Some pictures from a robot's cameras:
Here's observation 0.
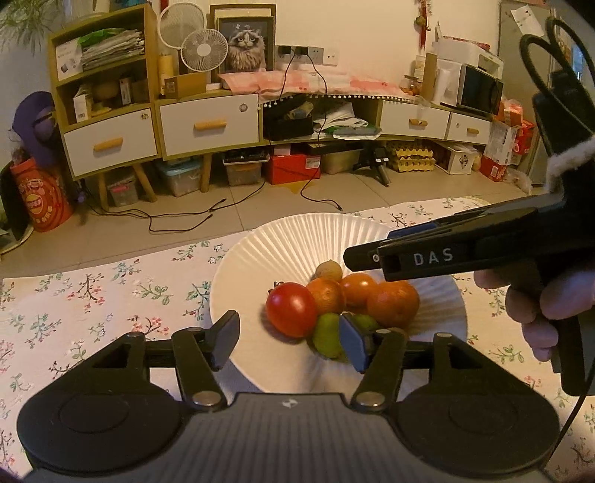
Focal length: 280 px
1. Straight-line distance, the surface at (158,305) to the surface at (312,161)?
Approximately 101.4 cm
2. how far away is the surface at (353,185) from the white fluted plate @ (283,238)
Approximately 97.1 cm
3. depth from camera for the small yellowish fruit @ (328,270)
Approximately 23.8 cm
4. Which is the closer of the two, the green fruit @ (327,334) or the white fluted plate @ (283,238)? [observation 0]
The green fruit
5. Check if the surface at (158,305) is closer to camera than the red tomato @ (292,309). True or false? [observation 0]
False
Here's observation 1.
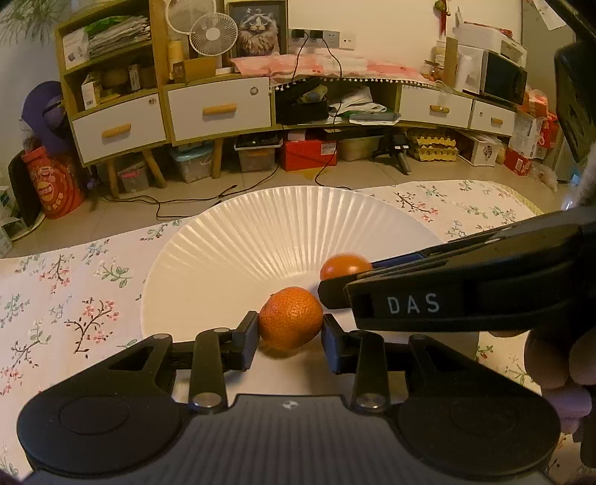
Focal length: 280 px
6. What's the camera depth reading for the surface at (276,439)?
Approximately 4.8 cm
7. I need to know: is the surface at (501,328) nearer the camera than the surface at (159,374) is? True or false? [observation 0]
False
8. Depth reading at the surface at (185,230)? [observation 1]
Approximately 19.3 cm
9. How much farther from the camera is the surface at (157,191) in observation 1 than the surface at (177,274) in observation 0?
72.7 cm
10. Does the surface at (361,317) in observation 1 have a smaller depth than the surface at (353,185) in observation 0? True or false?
True
